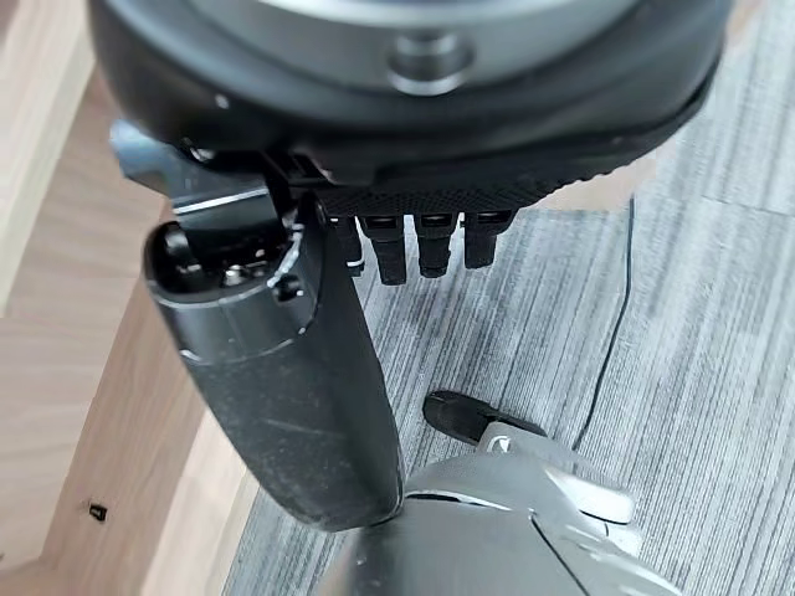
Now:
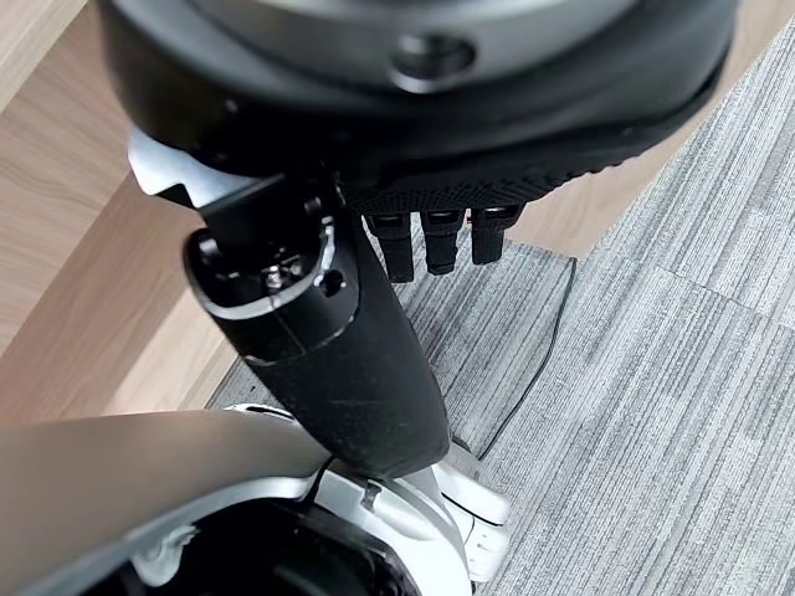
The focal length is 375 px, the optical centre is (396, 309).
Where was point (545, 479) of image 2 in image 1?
[632, 447]
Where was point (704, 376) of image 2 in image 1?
[781, 304]
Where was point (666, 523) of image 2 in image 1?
[770, 467]
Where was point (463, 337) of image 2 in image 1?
[512, 319]
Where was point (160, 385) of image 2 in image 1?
hidden
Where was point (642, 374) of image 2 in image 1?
[713, 316]
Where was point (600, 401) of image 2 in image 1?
[673, 355]
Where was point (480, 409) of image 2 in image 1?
[546, 388]
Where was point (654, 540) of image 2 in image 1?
[760, 488]
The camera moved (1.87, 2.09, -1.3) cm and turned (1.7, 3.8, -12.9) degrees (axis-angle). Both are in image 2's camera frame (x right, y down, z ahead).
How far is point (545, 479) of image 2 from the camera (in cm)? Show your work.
Same point in image 1: (632, 447)
Lens distortion: small
Without the rotation = (632, 447) rotated by (-1.7, -3.8, 12.9) degrees = (565, 500)
Disparity in y = 500 - 479 = 21 px
Pixels from centre = 500 - 309 = 191 px
Depth = (focal length * move down - pixels from centre * move ahead) / disparity = (375 * 2.09 - 191 * (-1.3)) / 21 = (783.75 - (-248.3)) / 21 = 1032.05 / 21 = 49.1 cm
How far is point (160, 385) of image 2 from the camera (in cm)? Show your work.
Same point in image 1: hidden, so can't triangulate
Estimated depth: about 45.8 cm
